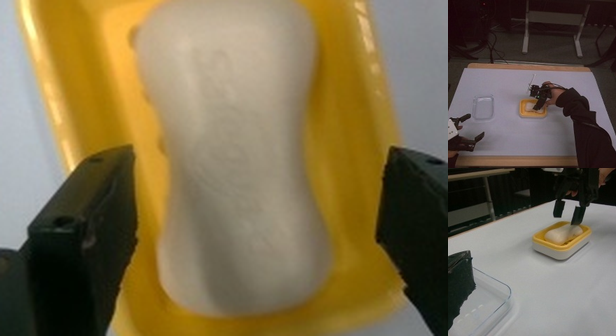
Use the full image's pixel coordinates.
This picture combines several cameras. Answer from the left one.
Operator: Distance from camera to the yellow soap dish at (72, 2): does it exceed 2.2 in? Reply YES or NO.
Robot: YES.
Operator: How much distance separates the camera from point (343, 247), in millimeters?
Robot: Approximately 147 mm.
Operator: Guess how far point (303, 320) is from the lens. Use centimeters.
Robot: Approximately 13.5 cm.
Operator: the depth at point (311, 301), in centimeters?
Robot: Approximately 13.8 cm.
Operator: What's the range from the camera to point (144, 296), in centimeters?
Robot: Approximately 13.7 cm.
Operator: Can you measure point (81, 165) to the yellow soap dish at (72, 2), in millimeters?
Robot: Approximately 66 mm.
